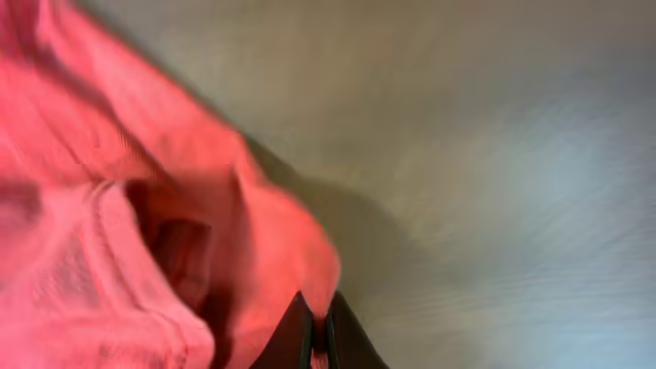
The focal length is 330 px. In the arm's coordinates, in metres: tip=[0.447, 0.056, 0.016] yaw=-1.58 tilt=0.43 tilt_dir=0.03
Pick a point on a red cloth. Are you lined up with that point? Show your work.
Red cloth: at (165, 251)
Spot straight below the gripper: (326, 282)
Error right in the image ≈ -0.052 m
Error up in the image ≈ 0.012 m
Image right, in the arm's axes = (cos(yaw), sin(yaw)) = (cos(-1.58), sin(-1.58)) = (-0.009, -1.000)
Image up, in the arm's axes = (-sin(yaw), cos(yaw)) = (1.000, -0.009)
Move = error right * image right + error up * image up = -0.052 * (-0.009, -1.000) + 0.012 * (1.000, -0.009) = (0.012, 0.052) m
New position = tip + move = (0.447, 0.056) + (0.012, 0.052) = (0.459, 0.108) m
Distance to move = sqrt(0.012^2 + 0.052^2) = 0.053 m
Lined up (within 0.02 m)? 0.053 >= 0.02, so no
